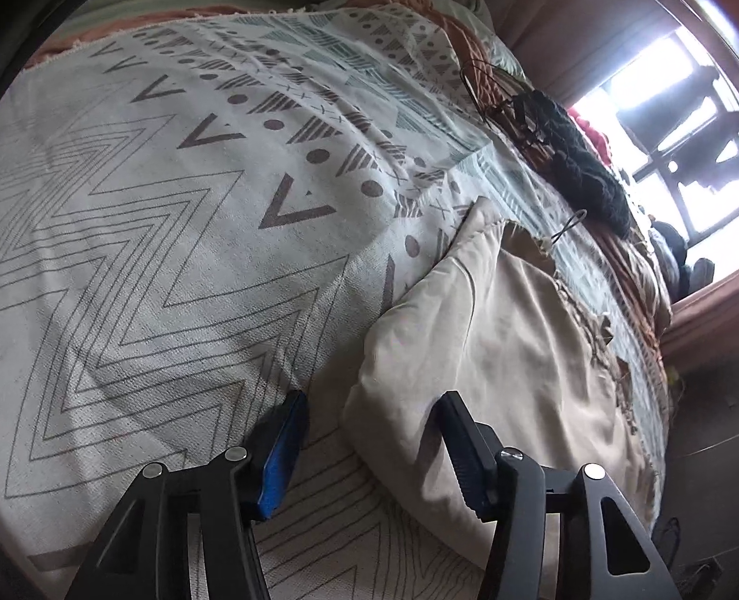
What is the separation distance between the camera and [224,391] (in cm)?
9.0

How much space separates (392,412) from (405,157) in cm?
23.0

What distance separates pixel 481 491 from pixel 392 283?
0.10m

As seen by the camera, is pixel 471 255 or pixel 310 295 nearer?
pixel 310 295

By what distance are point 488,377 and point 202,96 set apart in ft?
0.89

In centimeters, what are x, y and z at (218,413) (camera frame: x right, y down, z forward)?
(-5.1, 3.7, 8.6)

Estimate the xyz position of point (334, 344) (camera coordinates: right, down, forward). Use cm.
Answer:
(-1.4, 1.8, 12.0)

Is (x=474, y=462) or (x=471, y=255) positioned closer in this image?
(x=474, y=462)

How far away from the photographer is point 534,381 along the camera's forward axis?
6.73 inches

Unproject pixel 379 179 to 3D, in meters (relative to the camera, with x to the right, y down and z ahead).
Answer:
(0.006, -0.079, 0.184)

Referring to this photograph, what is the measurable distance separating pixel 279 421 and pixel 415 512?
64 millimetres

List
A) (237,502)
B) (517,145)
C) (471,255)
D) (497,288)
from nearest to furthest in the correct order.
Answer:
(237,502)
(471,255)
(497,288)
(517,145)

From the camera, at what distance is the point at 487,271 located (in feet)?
0.57

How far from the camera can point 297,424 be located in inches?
3.60

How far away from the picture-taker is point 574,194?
59.5 centimetres

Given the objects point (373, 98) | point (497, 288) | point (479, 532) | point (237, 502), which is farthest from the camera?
point (373, 98)

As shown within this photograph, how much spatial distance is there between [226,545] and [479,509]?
0.205 feet

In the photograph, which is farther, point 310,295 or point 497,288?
point 497,288

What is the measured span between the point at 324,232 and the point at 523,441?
16.1 centimetres

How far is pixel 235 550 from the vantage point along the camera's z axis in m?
0.04

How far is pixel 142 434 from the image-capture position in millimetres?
67

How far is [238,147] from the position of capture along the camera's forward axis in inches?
5.85

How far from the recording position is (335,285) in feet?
0.43
